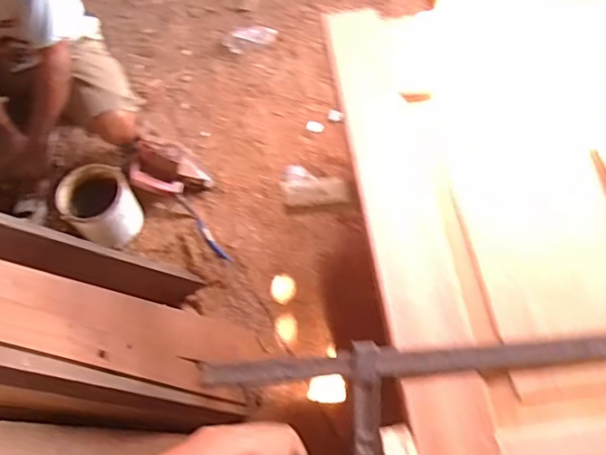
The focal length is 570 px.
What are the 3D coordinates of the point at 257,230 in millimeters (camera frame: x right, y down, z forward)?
(-133, 9, 1664)

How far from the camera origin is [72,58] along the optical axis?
151.4 cm

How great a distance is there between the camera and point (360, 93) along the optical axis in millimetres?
903

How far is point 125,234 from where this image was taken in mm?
1608

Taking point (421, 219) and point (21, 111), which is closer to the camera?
point (421, 219)

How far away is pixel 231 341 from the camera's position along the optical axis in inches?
51.45

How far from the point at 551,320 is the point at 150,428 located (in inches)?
28.09

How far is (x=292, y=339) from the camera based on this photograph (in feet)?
5.041

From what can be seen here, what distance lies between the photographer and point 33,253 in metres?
1.089

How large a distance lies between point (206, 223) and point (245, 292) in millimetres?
254

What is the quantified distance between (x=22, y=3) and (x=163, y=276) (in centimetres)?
75.4

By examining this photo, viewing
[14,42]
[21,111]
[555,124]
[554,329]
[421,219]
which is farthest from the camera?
[21,111]

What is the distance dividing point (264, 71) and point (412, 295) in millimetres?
1372

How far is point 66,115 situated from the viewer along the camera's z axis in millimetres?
1659

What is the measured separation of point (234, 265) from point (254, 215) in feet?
0.552

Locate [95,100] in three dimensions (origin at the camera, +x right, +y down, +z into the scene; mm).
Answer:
(-571, -350, 1561)

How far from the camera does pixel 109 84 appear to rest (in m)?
1.582

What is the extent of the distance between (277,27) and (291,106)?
39.8 centimetres

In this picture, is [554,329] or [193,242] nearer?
[554,329]

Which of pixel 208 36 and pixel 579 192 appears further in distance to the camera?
pixel 208 36

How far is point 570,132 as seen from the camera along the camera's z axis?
2.951 ft

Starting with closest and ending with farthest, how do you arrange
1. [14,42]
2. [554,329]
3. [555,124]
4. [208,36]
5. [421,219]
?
[554,329] → [421,219] → [555,124] → [14,42] → [208,36]

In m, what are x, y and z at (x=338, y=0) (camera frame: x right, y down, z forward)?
(0.134, -0.860, 2.149)
